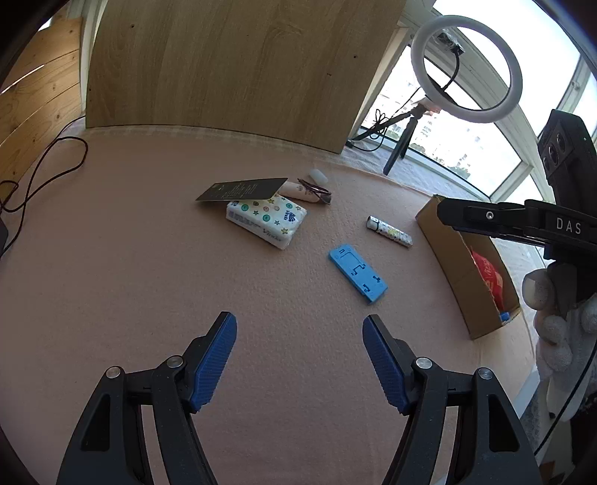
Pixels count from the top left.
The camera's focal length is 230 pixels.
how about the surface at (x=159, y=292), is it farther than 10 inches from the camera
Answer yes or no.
No.
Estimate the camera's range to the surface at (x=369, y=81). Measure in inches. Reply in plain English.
Approximately 13.1 inches.
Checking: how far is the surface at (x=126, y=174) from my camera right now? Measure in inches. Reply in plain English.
I'd estimate 9.2 inches.
